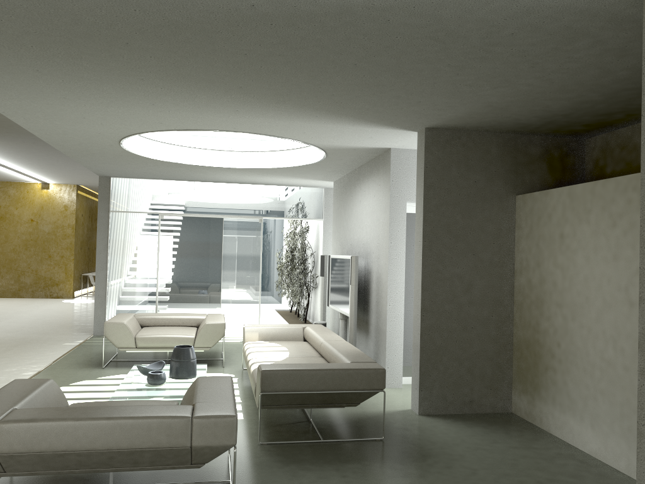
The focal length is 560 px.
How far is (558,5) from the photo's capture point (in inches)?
106

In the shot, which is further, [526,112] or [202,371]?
[202,371]

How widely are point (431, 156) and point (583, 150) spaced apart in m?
1.61

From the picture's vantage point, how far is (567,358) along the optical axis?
4579mm

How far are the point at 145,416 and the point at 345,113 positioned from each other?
117 inches

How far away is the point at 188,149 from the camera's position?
7837 millimetres

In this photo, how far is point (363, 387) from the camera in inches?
176

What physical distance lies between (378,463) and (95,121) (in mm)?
4041

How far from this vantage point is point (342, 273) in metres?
7.49

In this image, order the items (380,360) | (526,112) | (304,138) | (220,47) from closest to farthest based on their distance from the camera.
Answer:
(220,47)
(526,112)
(304,138)
(380,360)

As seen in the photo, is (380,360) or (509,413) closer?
(509,413)

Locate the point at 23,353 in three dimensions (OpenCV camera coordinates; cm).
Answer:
(-411, 154, 767)

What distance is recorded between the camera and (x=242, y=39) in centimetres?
321

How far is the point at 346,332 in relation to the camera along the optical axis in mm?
7655

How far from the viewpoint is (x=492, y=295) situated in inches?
212

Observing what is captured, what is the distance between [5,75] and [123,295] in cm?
602

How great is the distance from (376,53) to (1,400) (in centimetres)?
301

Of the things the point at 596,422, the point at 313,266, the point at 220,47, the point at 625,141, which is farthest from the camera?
the point at 313,266

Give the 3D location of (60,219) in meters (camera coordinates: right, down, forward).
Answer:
(-7.53, -0.64, 16.04)

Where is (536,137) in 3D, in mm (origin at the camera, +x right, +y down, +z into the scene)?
(2105, -1026, 5499)

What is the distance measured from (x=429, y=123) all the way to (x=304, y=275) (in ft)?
18.9

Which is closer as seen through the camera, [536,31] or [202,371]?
[536,31]

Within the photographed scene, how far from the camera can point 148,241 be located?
379 inches
